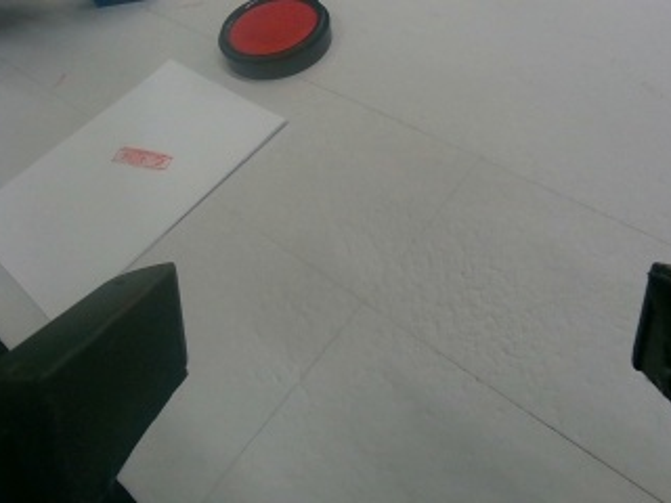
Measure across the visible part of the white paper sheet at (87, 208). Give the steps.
Real span ≈ 14.6 cm
Opposite edges: (8, 269), (235, 97)
Span in the image = √((235 - 8)² + (269 - 97)²) = 285 px
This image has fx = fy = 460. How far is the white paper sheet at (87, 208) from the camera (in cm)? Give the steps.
Depth = focal length · real span / span in the image = 460 · 14.6 / 285 = 23.6 cm
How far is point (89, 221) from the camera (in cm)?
23.0
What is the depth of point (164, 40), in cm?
30.3
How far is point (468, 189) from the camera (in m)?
0.21
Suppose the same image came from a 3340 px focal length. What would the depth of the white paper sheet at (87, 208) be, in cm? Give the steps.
Depth = focal length · real span / span in the image = 3340 · 14.6 / 285 = 171.1 cm
